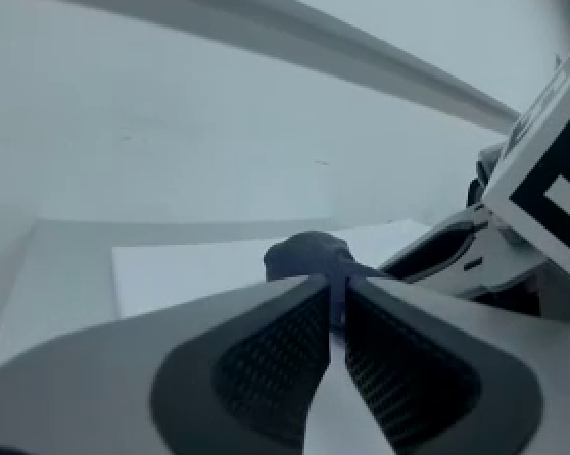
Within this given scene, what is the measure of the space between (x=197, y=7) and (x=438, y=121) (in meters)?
1.302

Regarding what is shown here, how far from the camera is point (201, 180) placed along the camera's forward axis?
98.3 centimetres

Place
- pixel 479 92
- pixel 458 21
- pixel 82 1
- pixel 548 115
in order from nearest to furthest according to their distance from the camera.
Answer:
1. pixel 548 115
2. pixel 82 1
3. pixel 458 21
4. pixel 479 92

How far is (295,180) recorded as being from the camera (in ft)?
3.764

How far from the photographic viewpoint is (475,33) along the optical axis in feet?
3.834

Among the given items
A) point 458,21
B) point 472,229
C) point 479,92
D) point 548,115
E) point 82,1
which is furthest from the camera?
point 479,92

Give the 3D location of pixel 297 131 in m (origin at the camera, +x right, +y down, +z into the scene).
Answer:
(0.039, -0.343, 1.073)

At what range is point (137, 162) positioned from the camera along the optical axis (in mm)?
868

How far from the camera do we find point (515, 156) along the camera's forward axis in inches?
3.30

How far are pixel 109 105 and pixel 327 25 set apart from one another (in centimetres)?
74.8

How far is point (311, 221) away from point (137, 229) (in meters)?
0.633

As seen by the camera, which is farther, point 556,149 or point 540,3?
point 540,3

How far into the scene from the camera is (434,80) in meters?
1.315

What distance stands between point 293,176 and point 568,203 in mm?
1080

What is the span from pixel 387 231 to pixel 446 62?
1167mm

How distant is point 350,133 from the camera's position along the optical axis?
1.188 meters

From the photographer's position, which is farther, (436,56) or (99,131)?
(436,56)

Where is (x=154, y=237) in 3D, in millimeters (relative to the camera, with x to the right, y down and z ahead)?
(-372, 40, 891)

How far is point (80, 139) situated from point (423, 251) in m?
0.902

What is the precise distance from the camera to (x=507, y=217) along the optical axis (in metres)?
0.089

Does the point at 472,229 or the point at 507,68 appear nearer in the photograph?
the point at 472,229

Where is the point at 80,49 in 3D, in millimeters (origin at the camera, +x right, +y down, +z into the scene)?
(-567, -424, 669)

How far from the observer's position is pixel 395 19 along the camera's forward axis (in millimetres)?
919
